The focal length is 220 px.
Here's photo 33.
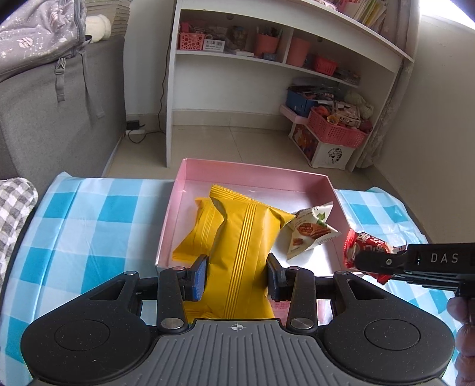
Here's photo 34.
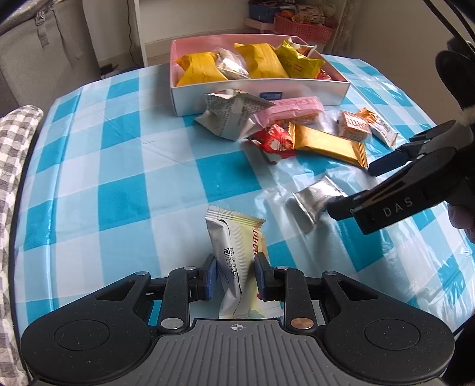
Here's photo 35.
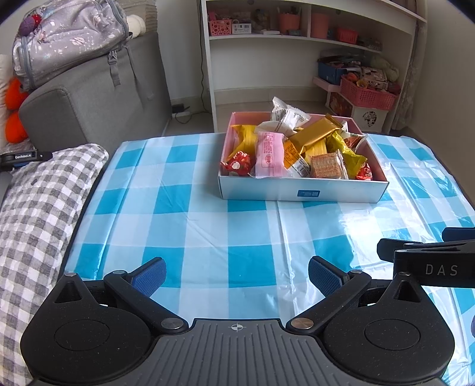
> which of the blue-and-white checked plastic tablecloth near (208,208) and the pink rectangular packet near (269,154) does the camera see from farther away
the blue-and-white checked plastic tablecloth
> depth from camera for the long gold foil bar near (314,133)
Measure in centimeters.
about 32.9 cm
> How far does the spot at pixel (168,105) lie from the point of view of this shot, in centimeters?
about 105.8 cm
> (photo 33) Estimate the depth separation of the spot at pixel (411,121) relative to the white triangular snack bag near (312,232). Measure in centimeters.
about 48.7 cm
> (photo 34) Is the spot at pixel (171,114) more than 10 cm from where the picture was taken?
yes
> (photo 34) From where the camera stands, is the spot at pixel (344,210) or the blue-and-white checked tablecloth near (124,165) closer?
the spot at pixel (344,210)
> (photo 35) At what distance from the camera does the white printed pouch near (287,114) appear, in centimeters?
about 33.5 cm
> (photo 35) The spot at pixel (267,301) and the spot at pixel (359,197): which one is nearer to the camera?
the spot at pixel (267,301)
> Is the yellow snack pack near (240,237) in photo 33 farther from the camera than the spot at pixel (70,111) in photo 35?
no
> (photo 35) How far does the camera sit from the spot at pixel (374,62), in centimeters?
about 83.5 cm
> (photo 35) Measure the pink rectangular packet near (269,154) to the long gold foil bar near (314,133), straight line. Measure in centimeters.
about 11.2 cm
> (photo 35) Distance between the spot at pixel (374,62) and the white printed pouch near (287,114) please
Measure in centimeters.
about 103.2 cm
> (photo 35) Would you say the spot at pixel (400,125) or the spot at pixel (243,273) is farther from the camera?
the spot at pixel (400,125)
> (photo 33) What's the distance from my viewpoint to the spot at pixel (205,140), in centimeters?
about 109.8 cm
